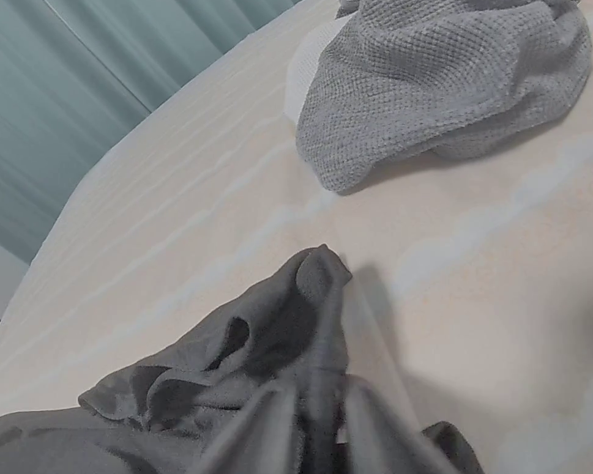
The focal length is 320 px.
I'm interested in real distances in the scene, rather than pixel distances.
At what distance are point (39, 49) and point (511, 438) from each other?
1.84 meters

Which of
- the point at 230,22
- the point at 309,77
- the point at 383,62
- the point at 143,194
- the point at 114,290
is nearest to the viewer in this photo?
the point at 383,62

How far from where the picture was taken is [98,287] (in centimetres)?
31.5

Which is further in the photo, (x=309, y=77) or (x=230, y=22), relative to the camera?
(x=230, y=22)

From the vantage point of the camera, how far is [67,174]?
1572mm

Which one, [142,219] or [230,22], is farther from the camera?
[230,22]

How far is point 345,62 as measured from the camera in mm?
164

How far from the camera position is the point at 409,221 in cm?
13.9

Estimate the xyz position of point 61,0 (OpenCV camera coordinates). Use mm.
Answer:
(-1021, -980, 949)

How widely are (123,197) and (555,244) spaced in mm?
534

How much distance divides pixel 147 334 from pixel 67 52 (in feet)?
5.20

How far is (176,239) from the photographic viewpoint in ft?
0.87

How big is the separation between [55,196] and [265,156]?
2.03 meters

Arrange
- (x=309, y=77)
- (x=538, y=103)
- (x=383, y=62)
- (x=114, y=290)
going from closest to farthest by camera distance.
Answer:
1. (x=538, y=103)
2. (x=383, y=62)
3. (x=309, y=77)
4. (x=114, y=290)

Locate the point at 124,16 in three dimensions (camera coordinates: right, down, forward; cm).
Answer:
(-74.0, -91.5, 106.0)

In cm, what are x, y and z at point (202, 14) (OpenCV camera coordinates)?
(-40.3, -91.4, 111.1)

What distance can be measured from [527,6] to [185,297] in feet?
0.80

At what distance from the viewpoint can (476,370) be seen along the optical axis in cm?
8.9

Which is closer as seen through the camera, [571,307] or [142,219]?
[571,307]

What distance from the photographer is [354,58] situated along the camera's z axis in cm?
15.7

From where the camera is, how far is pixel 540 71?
0.10m

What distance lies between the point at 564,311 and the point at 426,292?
50 mm

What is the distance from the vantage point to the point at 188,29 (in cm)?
114.7
